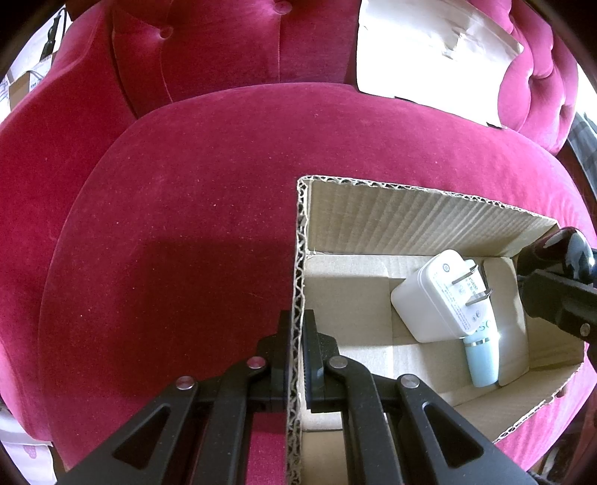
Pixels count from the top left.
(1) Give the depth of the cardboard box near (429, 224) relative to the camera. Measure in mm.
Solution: About 150 mm.
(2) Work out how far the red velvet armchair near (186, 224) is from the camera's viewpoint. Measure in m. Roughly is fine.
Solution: About 0.20 m.
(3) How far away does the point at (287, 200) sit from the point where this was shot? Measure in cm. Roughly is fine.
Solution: About 21 cm.
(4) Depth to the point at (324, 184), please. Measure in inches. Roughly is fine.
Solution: About 5 in.
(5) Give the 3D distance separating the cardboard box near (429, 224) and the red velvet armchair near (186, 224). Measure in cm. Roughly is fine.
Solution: About 21 cm.
